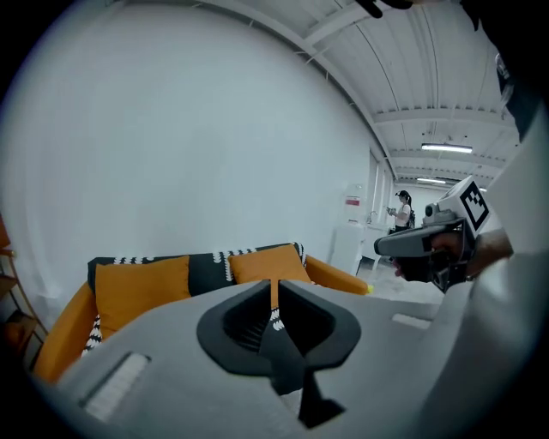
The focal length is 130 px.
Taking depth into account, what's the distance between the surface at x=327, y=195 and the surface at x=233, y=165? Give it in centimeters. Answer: I'd say 110.0 centimeters.
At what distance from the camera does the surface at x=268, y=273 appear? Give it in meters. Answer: The depth is 0.791 meters.
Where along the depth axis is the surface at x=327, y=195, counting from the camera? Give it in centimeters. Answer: I'd say 142.9 centimeters.
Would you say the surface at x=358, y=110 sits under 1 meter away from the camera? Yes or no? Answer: No.
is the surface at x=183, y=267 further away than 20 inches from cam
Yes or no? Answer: Yes.
